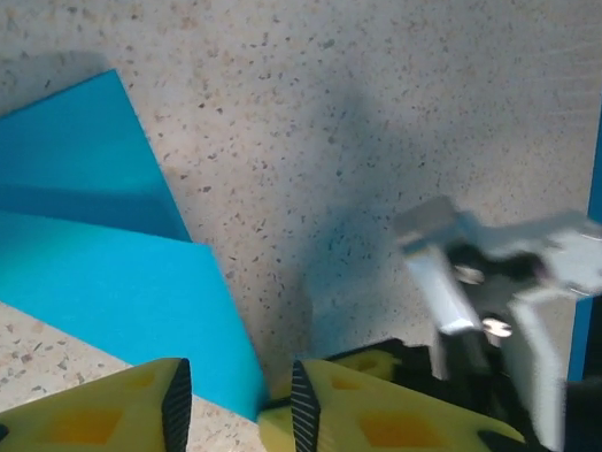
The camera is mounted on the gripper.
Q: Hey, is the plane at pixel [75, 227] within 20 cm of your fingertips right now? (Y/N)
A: Y
